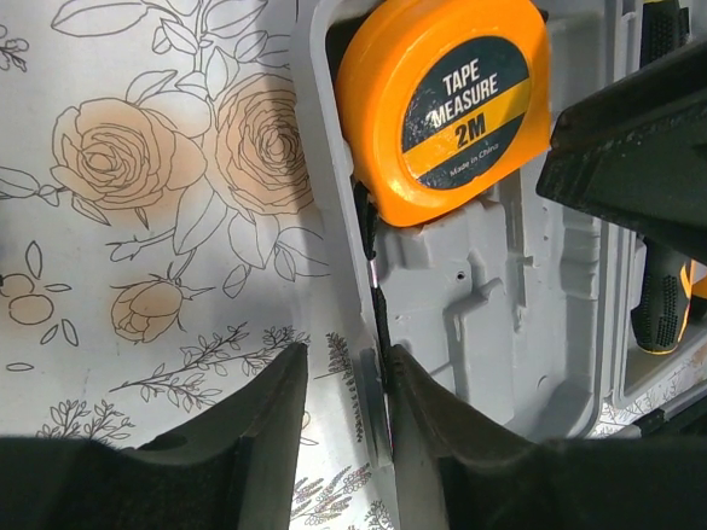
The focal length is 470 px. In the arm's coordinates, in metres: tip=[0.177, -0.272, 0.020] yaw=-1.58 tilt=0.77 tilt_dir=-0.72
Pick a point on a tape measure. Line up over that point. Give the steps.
Tape measure: at (442, 87)
Spot straight below the gripper: (343, 354)
Offset right in the picture ≈ 0.013 m
Offset up in the picture ≈ 0.077 m
Picture right, in the arm's axes = (cos(yaw), sin(yaw)) = (cos(-1.58), sin(-1.58)) = (-0.009, -1.000)
Picture up, in the arm's axes = (-sin(yaw), cos(yaw)) = (1.000, -0.009)
Move = offset right × picture right + offset up × picture up = 0.013 × (-0.009, -1.000) + 0.077 × (1.000, -0.009) = (0.077, -0.014) m
Goal = tip + move = (0.177, -0.272) + (0.077, -0.014) = (0.254, -0.286) m
Length of the move = √(0.077² + (-0.014)²) = 0.078 m
Lined up before moving (within 0.02 m)? 0.078 ≥ 0.02, so no
